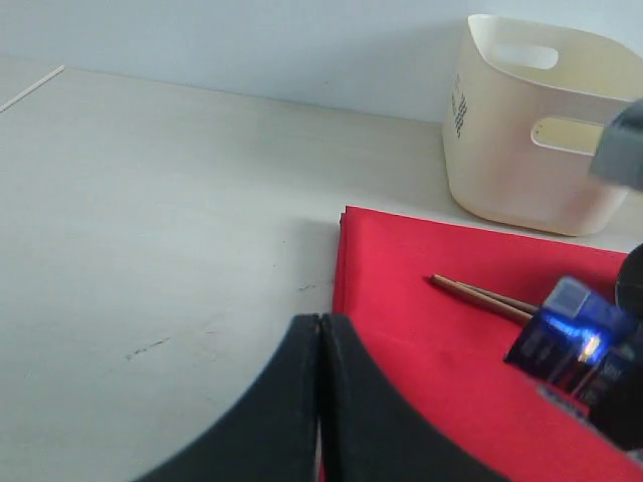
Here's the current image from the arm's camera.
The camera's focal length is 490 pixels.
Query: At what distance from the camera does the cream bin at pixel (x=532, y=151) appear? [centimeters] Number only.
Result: 43.6
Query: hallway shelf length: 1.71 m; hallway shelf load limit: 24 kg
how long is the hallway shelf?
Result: the hallway shelf is 1.71 m long.
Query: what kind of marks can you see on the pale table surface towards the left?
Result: there are a few dark scuffs or scratches on it.
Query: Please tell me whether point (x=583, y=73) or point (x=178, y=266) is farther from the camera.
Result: point (x=583, y=73)
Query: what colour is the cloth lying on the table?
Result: bright red
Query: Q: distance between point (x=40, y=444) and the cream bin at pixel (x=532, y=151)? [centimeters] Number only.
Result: 41.6
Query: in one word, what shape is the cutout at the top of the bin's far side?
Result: oval
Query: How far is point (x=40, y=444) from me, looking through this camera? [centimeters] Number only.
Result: 26.6
